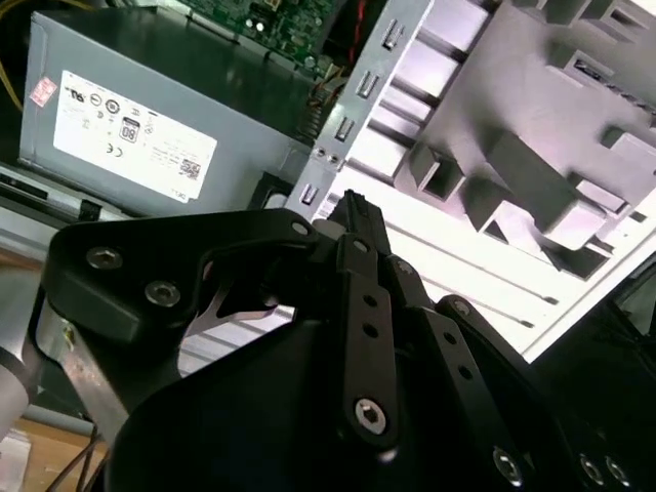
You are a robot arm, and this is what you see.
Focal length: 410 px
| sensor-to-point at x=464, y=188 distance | 37.6 cm |
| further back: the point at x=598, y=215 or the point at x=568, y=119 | the point at x=568, y=119 |
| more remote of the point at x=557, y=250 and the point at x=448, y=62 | the point at x=557, y=250 |
